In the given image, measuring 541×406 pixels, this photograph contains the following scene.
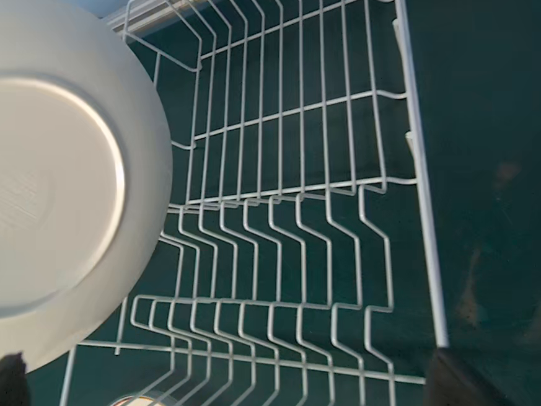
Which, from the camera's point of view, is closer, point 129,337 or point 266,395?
point 266,395

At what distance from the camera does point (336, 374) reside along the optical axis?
395mm

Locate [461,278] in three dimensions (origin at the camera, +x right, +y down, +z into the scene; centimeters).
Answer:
(14.6, 5.0, 36.2)

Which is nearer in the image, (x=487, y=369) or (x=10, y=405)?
(x=10, y=405)

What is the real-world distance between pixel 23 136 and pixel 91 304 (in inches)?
3.70

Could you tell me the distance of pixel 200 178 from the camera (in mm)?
514

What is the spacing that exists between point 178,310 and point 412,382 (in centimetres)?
24.9

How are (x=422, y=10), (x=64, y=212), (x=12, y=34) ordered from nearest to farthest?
(x=12, y=34), (x=64, y=212), (x=422, y=10)

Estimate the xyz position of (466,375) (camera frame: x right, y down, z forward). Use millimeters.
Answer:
(37, 30, 93)

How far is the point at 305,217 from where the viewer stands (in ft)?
1.422

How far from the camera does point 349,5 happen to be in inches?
17.95

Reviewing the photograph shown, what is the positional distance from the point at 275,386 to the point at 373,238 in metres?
0.156

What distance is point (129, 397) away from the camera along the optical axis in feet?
1.539

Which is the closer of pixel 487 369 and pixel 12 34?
pixel 12 34

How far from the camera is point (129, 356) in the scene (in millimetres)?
519

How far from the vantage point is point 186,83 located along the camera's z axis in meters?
0.563

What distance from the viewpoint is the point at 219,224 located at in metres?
0.476

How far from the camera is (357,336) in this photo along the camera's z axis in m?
0.392

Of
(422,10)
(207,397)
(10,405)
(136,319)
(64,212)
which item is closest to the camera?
(10,405)

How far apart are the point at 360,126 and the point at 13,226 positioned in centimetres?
32.4

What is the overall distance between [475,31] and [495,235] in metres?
0.172

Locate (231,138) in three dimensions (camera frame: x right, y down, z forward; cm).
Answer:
(-4.9, -7.6, 50.1)

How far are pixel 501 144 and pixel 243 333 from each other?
0.282 meters
